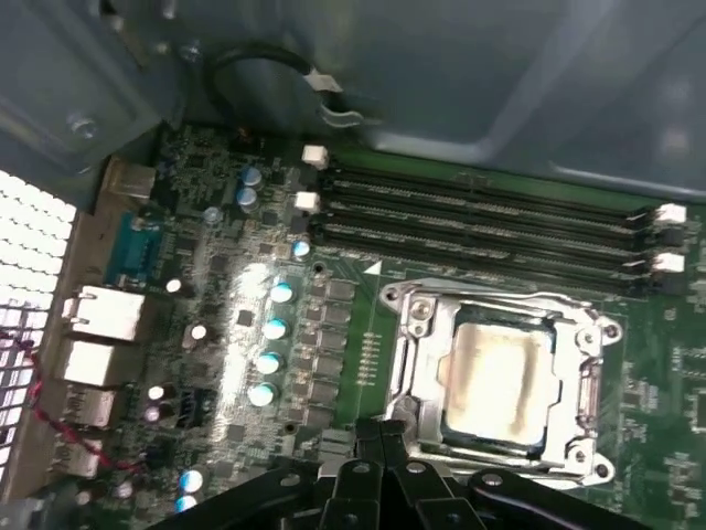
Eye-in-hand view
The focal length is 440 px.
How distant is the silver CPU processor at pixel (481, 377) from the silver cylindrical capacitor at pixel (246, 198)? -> 0.121 m
